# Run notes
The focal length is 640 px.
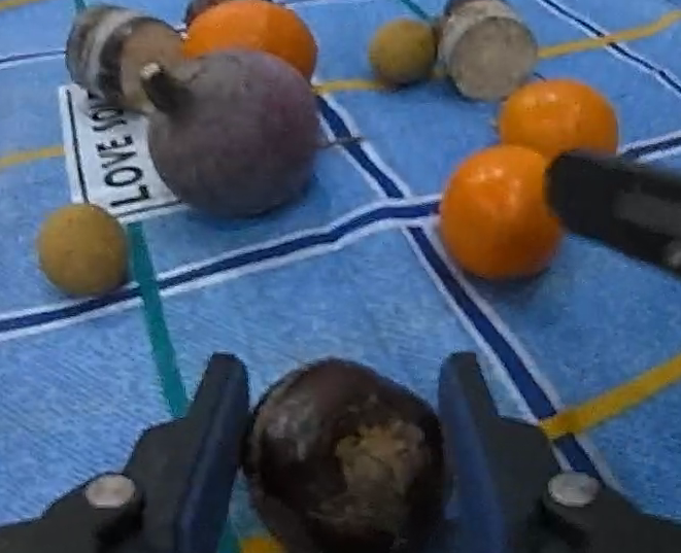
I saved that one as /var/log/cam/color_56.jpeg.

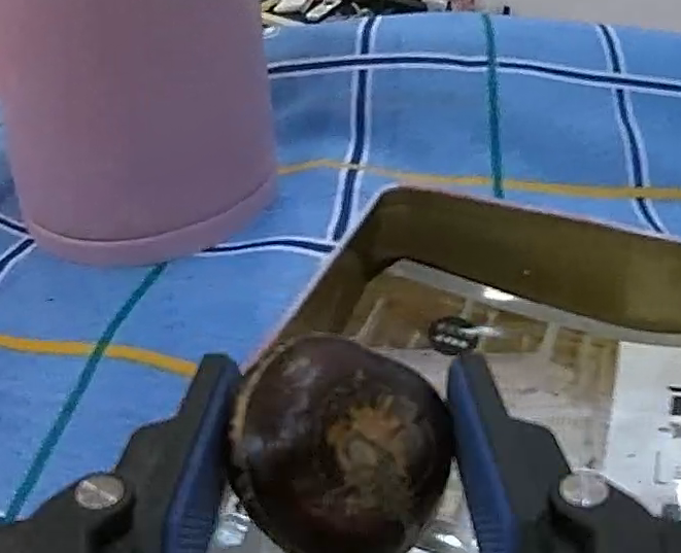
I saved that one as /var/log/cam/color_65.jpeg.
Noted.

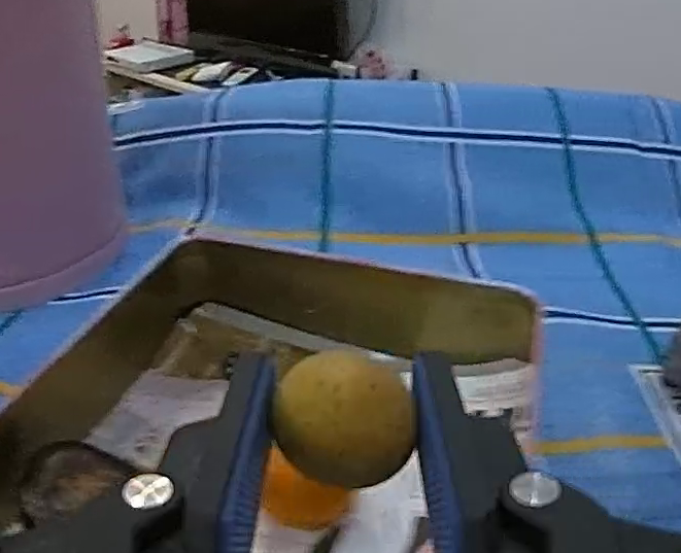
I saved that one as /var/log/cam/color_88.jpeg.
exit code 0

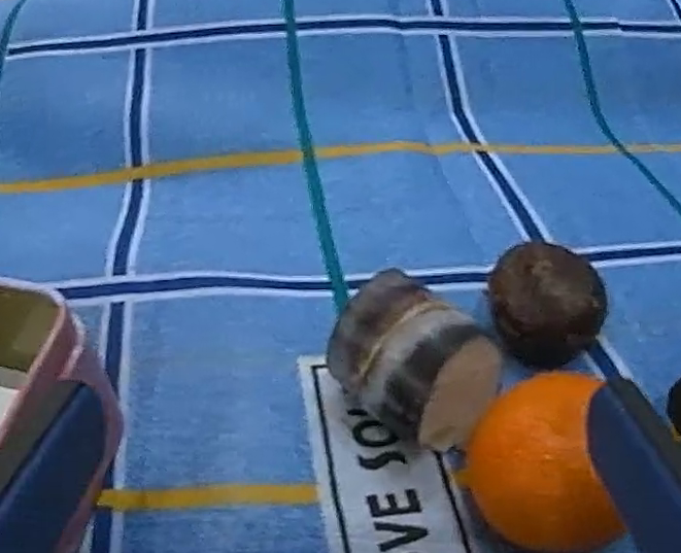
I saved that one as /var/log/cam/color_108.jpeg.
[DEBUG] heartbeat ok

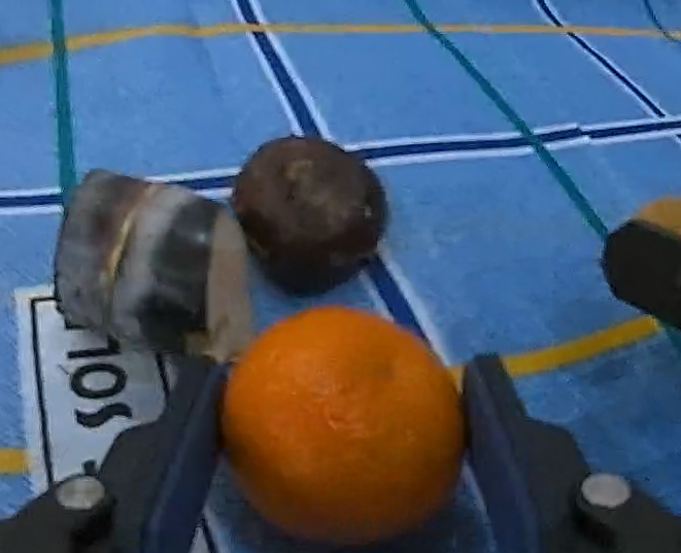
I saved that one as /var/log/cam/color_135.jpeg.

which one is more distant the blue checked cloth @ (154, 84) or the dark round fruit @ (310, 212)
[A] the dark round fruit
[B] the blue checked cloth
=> B
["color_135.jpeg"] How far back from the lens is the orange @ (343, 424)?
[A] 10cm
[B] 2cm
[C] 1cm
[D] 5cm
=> A
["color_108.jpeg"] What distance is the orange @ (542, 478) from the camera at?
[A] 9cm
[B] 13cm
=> B
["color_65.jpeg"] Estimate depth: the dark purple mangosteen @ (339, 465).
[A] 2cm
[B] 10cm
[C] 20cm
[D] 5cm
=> B
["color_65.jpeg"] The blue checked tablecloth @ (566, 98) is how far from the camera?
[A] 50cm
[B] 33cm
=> B
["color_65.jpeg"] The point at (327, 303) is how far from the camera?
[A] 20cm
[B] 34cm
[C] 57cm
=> A
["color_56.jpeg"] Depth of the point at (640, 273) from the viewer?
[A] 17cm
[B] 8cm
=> A
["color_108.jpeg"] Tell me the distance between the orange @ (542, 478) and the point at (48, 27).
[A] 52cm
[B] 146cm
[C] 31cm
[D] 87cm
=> C
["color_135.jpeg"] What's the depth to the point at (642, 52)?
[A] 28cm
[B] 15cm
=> A
